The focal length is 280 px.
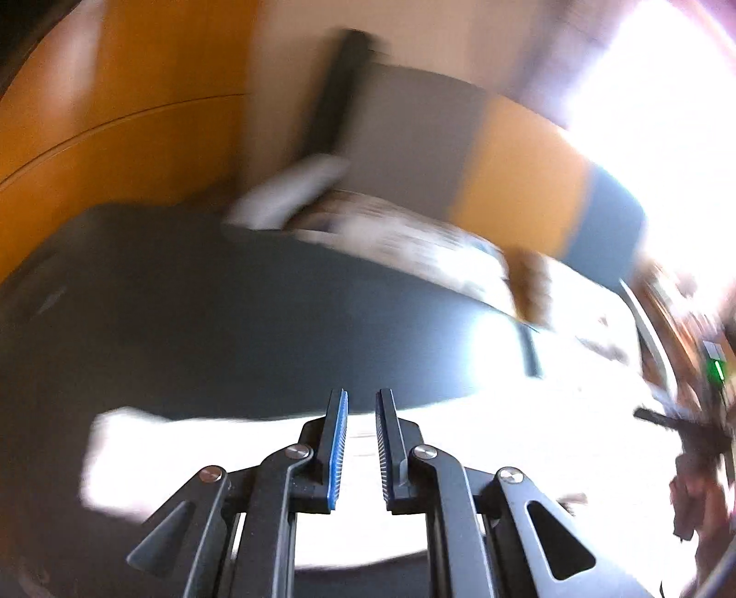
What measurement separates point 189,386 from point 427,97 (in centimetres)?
81.3

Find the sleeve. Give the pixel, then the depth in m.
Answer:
[184,460], 0.150 m

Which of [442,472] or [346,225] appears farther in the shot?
[346,225]

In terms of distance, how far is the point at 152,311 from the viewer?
217mm

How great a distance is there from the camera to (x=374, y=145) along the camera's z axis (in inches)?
26.33

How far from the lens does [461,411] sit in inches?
8.81

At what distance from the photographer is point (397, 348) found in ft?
0.83

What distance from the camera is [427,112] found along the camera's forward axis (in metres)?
0.59

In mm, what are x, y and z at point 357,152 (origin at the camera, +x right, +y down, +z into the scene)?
(-9, -464, 690)

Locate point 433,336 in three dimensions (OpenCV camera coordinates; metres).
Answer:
(0.071, 0.015, 0.275)

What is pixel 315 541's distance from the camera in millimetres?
136

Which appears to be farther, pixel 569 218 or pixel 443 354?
pixel 569 218

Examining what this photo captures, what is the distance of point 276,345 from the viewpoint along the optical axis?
0.23 meters

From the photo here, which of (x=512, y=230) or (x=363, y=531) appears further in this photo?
(x=512, y=230)

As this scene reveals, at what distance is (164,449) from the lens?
0.15 meters

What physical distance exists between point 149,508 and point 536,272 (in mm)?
880

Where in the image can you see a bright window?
(644,115)

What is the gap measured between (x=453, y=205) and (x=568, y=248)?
37.9 cm

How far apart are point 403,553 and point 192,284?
29.2 centimetres
